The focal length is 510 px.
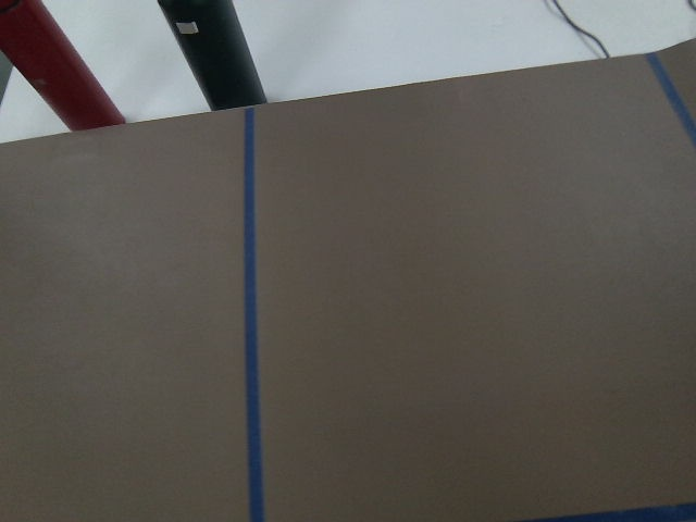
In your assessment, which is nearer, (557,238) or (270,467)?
(270,467)

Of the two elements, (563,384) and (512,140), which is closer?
(563,384)

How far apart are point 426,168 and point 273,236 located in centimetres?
14.0

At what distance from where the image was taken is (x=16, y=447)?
36.0cm

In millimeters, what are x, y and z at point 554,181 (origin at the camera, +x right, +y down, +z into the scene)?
(165, -67, 407)

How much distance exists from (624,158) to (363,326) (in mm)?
253

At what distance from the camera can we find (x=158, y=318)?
0.39 meters

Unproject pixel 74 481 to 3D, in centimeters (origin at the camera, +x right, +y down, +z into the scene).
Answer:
(-18.8, 14.9, 34.6)

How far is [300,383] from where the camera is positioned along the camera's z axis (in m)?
0.36

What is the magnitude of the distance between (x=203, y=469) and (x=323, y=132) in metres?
0.29

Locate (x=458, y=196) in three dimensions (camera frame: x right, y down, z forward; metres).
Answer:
(0.089, -0.055, 0.410)

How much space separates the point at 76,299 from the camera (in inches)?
15.89

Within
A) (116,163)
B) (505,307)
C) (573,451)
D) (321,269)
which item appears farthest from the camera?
(116,163)

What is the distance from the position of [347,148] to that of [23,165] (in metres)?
0.31

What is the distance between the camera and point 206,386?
1.193 ft

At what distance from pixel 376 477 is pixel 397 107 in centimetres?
30.8

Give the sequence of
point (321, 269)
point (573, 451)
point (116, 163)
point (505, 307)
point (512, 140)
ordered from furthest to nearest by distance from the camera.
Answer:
1. point (116, 163)
2. point (512, 140)
3. point (321, 269)
4. point (505, 307)
5. point (573, 451)

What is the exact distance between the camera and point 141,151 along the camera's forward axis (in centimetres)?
46.5

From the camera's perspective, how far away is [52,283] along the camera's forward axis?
1.354 feet

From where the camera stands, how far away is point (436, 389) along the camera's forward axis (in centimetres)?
34.9

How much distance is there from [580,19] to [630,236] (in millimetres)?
407

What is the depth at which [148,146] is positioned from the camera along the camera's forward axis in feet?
1.53

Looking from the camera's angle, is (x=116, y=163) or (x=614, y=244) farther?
(x=116, y=163)
